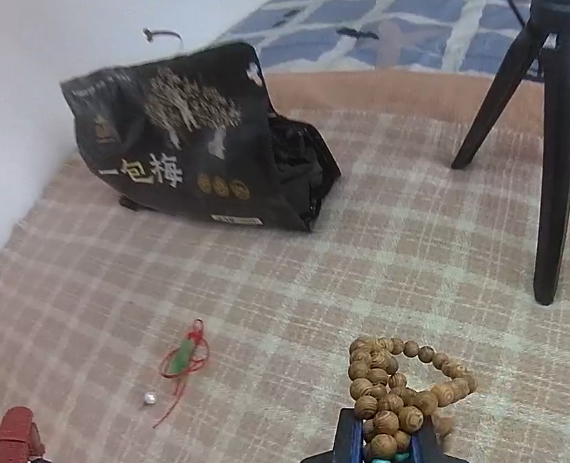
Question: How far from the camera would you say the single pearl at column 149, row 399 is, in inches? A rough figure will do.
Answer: 10

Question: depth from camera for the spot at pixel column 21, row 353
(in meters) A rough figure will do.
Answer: 0.35

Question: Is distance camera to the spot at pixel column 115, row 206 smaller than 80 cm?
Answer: Yes

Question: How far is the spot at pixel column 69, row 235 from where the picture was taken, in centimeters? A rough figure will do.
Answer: 43

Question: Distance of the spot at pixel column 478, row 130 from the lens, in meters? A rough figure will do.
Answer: 0.28

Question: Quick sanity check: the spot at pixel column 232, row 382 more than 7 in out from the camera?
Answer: Yes

